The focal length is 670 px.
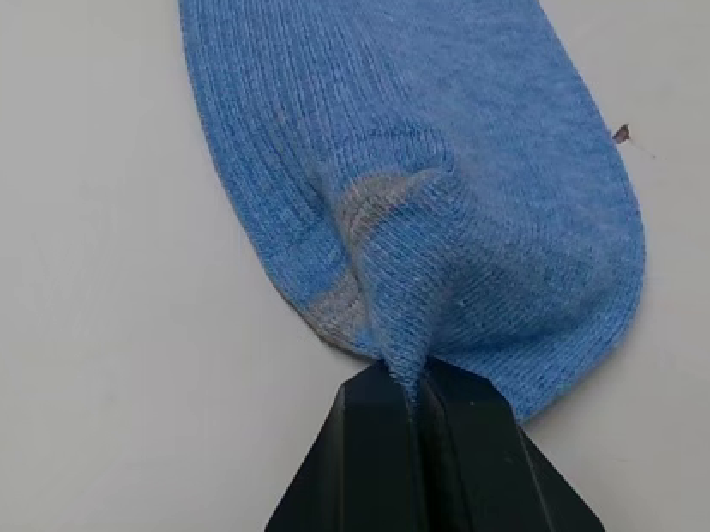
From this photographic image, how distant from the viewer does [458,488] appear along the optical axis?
65 mm

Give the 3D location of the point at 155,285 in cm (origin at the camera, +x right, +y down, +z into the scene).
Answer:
(-3.2, 0.3, 10.8)

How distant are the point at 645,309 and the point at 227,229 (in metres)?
0.071

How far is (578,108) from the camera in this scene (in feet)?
0.427

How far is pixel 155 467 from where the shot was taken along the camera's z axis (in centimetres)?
9.5

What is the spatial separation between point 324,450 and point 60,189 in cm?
7.3

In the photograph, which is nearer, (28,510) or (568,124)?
(28,510)

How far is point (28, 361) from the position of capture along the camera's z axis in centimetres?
10.2

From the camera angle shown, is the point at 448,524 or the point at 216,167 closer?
the point at 448,524

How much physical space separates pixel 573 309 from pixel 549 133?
3.7 centimetres

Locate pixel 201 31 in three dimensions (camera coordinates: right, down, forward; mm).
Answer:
(-30, -45, 133)

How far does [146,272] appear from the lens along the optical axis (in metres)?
0.110

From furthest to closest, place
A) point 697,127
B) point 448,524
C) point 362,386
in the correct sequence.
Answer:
point 697,127, point 362,386, point 448,524

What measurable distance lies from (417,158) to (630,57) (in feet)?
0.227

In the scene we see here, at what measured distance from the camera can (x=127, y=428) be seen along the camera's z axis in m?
0.098

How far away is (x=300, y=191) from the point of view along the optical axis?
0.112 m

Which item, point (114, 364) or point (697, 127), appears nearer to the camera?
point (114, 364)

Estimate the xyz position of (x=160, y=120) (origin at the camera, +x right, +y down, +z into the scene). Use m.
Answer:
(-0.036, -0.027, 0.126)

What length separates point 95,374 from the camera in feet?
0.333

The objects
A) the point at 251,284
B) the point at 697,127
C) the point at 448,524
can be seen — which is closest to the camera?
the point at 448,524

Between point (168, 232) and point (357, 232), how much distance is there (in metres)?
0.035

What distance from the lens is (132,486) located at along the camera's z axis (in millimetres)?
94

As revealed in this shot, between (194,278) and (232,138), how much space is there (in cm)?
2.7
